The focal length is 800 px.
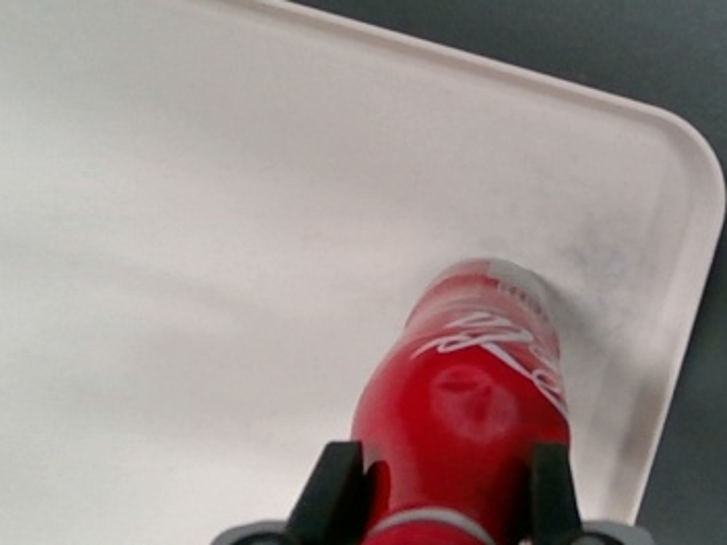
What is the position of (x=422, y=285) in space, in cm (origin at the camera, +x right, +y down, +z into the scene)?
(2.3, 0.5, 30.1)

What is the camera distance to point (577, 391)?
29.5 cm

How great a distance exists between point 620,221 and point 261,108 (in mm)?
142

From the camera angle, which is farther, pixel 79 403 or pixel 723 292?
pixel 79 403

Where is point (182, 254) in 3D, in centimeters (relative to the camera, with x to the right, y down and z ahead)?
(-6.7, -0.7, 31.5)

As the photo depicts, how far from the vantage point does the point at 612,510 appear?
0.295 m

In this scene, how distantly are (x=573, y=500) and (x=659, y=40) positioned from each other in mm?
213

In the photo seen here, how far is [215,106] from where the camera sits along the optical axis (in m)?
0.309

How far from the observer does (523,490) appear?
0.465 ft

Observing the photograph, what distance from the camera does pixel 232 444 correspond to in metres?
0.317

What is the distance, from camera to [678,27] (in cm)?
27.9

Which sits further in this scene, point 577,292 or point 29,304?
point 29,304

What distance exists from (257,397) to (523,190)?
5.01 inches

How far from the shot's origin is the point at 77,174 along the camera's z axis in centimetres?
31.9

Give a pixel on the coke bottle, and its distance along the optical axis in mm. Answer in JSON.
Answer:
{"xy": [457, 486], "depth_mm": 135}

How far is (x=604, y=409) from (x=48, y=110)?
0.239 metres

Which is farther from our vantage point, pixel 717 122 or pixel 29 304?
pixel 29 304

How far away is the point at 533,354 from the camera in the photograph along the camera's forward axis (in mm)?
178
